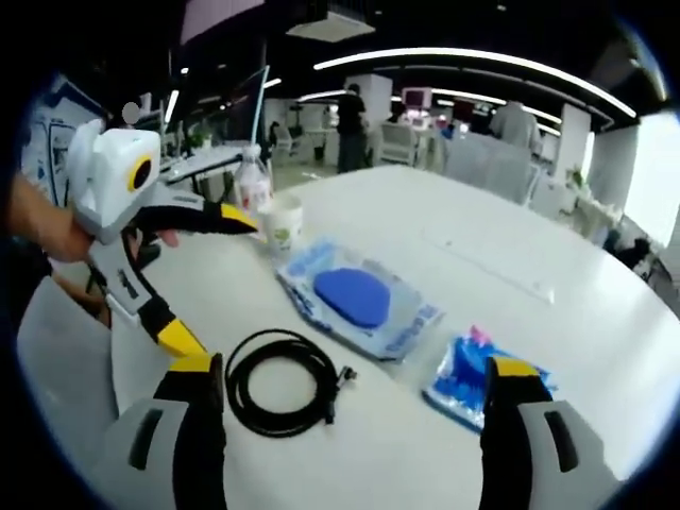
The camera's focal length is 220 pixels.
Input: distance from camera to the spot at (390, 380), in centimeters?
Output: 19.6 cm
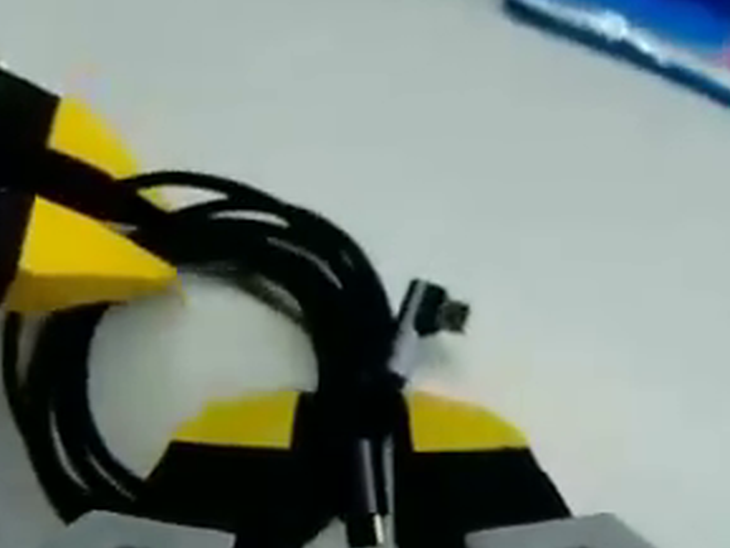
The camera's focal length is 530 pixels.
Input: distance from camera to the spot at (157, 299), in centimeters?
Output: 15.3 cm
